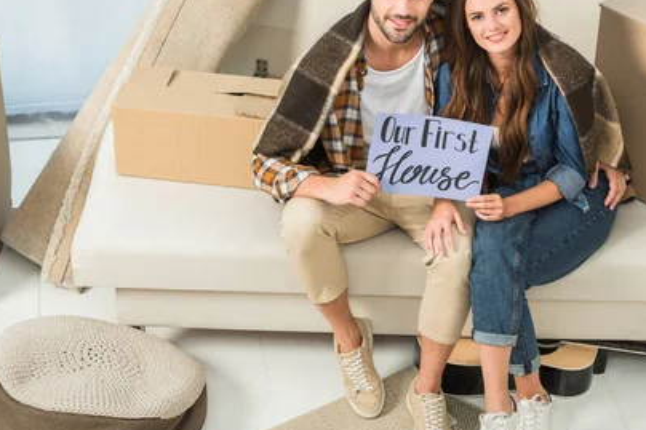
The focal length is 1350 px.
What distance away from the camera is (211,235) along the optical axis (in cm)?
251

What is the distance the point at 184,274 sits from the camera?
8.19 feet

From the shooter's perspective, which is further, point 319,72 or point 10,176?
point 10,176

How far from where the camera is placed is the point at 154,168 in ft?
8.78

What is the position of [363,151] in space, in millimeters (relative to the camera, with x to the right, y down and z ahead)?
(75, -118, 2486)

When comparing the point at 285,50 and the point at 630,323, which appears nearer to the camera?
the point at 630,323

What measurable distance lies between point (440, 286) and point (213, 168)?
56 centimetres

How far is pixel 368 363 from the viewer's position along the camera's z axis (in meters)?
2.51

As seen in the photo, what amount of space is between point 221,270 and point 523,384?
1.93 feet

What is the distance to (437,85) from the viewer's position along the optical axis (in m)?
2.43

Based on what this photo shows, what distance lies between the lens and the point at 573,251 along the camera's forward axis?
8.01ft

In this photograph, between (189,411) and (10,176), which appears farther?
(10,176)

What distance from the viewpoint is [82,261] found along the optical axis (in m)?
2.49

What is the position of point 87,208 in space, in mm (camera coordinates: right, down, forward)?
(-452, -12, 2597)

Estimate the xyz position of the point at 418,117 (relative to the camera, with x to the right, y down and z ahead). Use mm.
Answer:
(165, -169, 2339)

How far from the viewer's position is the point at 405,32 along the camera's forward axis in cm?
233

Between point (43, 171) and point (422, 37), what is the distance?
979 mm

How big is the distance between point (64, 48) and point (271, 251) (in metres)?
1.13

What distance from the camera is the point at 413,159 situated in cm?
236

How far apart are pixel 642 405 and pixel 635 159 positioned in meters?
0.48

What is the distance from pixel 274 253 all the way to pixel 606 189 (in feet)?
2.07
